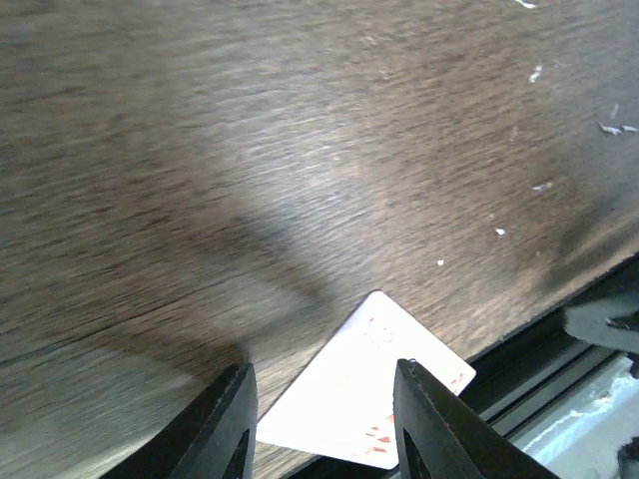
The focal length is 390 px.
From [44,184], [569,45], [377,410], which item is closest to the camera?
[44,184]

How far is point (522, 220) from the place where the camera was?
128 mm

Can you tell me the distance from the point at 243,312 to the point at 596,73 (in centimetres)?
12.0

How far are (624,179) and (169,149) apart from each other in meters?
0.17

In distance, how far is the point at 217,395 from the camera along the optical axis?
0.07 metres

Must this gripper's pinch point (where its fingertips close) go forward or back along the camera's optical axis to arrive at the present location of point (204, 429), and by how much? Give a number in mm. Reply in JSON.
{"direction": "back", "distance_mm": 32}

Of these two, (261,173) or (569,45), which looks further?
(569,45)

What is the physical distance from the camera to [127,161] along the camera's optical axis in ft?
0.20

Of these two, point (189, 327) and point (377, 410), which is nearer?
point (189, 327)

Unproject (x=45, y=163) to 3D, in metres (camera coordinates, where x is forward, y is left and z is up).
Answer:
(0.057, 0.041, 0.012)

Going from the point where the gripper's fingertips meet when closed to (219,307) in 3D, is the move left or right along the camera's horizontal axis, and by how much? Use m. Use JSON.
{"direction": "left", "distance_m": 0.023}

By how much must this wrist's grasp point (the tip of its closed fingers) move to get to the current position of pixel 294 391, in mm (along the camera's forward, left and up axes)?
(13, 9, -6)

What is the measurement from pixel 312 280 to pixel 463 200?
0.05 metres

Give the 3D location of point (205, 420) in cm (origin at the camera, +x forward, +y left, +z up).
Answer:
(6.5, 2.0, -3.0)

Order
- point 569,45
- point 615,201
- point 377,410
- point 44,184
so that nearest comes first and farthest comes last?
point 44,184
point 569,45
point 377,410
point 615,201

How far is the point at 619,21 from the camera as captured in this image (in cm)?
10.7

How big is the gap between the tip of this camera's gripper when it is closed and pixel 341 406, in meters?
0.03

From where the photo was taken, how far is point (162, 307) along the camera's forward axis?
7.6cm

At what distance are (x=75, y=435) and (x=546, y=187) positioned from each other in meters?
0.14

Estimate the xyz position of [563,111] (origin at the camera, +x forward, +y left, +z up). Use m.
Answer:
(0.113, -0.070, 0.038)

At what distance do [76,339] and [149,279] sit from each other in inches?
0.66

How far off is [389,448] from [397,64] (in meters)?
0.14

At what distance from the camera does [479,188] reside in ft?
0.36

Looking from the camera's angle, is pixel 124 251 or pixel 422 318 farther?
pixel 422 318

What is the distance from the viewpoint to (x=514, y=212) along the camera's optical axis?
123 millimetres

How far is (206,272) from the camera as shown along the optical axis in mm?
78

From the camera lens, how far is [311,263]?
0.297 ft
